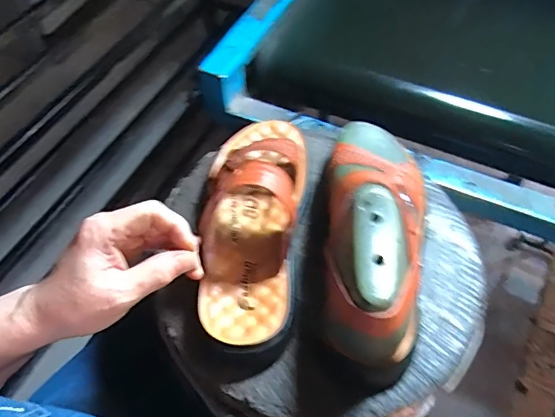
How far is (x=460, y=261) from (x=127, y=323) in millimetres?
386

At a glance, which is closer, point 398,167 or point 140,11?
point 398,167

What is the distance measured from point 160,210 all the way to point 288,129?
25.0cm

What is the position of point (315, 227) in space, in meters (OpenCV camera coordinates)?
(0.044, 0.022, 0.510)

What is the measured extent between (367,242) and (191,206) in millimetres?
230

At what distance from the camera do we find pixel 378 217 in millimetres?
358

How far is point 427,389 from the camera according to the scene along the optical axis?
38.7cm

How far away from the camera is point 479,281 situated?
0.448 m

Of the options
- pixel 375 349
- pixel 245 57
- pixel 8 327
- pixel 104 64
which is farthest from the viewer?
pixel 104 64

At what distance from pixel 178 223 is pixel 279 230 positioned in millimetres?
150

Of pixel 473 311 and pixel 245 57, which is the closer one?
pixel 473 311

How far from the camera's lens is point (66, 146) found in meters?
1.005

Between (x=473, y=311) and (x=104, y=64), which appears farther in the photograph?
(x=104, y=64)

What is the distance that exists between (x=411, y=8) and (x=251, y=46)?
47.2 centimetres

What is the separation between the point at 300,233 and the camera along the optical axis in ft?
1.567

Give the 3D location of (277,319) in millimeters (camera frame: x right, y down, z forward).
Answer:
(0, 97, 388)

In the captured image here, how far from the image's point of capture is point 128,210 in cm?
32.3

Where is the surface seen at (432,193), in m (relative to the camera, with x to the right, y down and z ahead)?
(0.182, -0.018, 0.518)

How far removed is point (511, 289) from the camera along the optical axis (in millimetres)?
1239

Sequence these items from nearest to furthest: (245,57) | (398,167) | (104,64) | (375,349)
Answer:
(375,349), (398,167), (245,57), (104,64)

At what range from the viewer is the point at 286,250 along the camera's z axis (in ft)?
1.410

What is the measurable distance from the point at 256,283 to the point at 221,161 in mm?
157

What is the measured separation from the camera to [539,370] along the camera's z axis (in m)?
0.956
